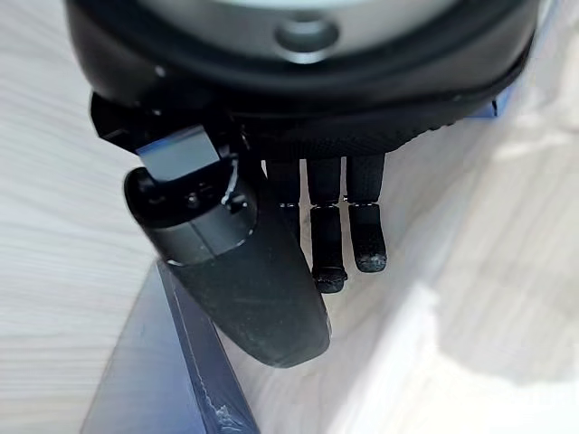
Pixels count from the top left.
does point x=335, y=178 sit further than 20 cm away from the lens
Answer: No
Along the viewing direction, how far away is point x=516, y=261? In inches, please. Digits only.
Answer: 4.0
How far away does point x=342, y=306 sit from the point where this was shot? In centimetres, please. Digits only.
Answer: 15.4
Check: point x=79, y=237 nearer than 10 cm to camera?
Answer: No
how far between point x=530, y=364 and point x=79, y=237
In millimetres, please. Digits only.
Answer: 357
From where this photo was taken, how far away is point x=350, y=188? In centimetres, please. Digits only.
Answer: 13.3
